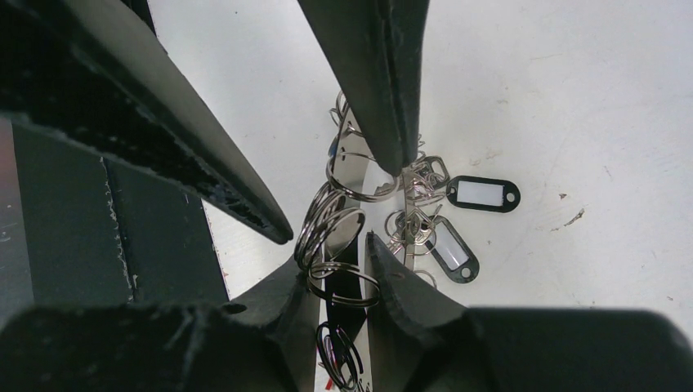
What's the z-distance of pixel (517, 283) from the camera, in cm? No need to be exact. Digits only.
22
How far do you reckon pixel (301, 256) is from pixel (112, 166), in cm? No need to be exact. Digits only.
22
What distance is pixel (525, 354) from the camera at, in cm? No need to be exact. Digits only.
3
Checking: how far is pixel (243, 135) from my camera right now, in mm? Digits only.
260
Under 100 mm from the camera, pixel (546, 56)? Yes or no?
No.
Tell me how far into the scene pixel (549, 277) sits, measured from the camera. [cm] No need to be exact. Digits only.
22
